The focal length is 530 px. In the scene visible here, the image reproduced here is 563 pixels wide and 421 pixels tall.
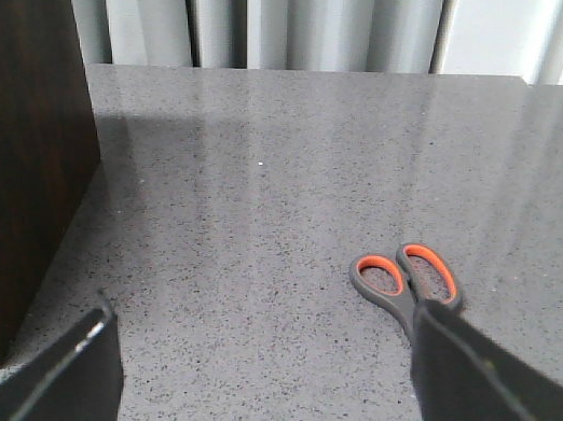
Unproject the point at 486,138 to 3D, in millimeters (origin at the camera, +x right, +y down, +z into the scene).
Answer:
(228, -81, 594)

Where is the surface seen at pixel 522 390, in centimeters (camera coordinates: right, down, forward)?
(3.5, 2.6, 8.0)

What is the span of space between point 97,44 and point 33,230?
44.1 cm

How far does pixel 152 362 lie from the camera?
0.344 meters

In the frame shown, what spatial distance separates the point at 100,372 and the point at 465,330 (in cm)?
6.8

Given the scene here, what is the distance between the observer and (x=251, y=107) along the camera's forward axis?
637mm

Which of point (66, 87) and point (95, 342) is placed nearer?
point (95, 342)

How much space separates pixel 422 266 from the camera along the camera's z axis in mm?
424

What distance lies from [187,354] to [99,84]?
0.443 meters

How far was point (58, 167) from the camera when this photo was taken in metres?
0.416

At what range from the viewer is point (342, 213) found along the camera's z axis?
1.567ft

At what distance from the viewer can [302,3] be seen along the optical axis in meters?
0.703

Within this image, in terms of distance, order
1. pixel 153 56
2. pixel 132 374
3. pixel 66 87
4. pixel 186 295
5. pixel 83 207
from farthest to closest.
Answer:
pixel 153 56 > pixel 83 207 > pixel 66 87 > pixel 186 295 > pixel 132 374

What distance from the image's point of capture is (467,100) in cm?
66.8

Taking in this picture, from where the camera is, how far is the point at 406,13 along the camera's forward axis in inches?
27.77

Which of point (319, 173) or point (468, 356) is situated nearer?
point (468, 356)

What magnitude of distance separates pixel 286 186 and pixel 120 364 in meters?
0.399

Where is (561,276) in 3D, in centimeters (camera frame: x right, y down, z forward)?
(21.8, 5.1, 42.2)

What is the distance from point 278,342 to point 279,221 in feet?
0.431

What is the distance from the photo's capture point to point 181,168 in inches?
20.69

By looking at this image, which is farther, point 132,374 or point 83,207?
point 83,207

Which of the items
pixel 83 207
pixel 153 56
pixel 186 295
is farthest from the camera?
pixel 153 56

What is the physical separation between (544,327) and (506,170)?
20.8 cm
